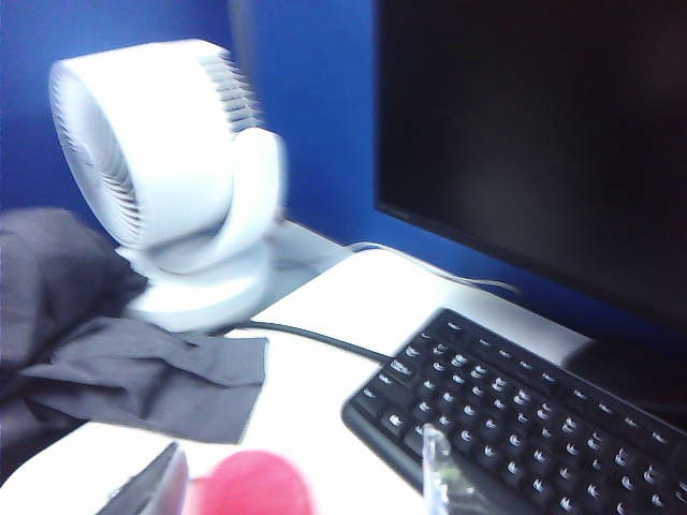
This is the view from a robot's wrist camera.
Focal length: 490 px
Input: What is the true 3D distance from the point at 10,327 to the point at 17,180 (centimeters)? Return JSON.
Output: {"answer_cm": 23.0}
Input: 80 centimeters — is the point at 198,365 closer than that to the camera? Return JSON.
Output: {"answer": true}
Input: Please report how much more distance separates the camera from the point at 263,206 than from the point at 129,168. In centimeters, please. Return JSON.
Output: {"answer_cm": 8.8}
